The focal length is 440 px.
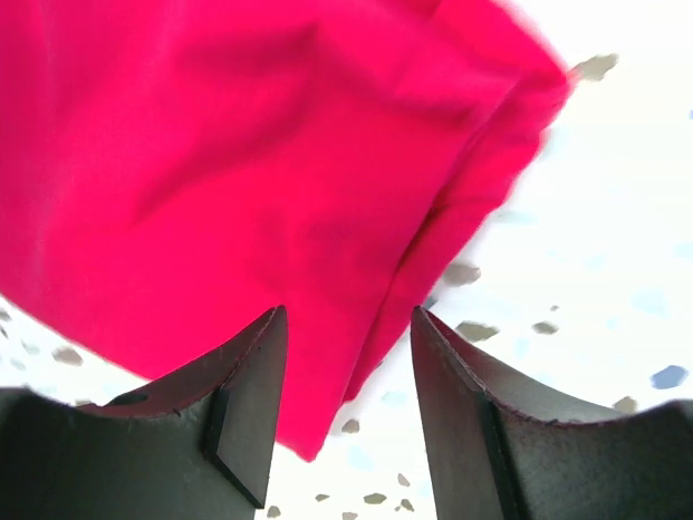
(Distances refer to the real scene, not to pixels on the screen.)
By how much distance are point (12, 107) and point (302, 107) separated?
0.153 metres

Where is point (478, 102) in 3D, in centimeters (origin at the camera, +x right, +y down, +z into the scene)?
(4.7, -5.6, 15.6)

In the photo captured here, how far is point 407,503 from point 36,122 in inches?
11.09

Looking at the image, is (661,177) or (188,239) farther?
(188,239)

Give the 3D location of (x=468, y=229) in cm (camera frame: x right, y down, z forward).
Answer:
(5.3, -1.3, 19.0)

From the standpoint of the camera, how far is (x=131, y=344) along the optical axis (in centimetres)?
23.3

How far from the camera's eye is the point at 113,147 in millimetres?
194

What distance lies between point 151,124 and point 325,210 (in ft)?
0.266

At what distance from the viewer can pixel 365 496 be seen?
0.255 m

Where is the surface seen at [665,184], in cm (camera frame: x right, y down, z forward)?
(13.0, -3.1, 17.5)

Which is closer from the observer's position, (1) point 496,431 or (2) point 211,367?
(1) point 496,431

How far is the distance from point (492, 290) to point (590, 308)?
4.4cm

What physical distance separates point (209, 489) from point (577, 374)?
0.631 ft

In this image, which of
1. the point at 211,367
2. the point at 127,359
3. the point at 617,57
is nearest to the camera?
the point at 211,367

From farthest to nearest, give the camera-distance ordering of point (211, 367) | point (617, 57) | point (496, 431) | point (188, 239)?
point (188, 239) > point (617, 57) > point (211, 367) > point (496, 431)

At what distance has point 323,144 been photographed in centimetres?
17.9

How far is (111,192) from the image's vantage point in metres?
0.199

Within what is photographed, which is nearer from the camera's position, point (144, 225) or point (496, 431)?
point (496, 431)

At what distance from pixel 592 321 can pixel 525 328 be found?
2.9 cm

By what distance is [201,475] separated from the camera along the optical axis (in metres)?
0.065

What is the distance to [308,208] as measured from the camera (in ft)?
0.619

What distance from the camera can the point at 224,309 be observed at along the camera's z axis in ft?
0.711

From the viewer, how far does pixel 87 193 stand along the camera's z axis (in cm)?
20.3
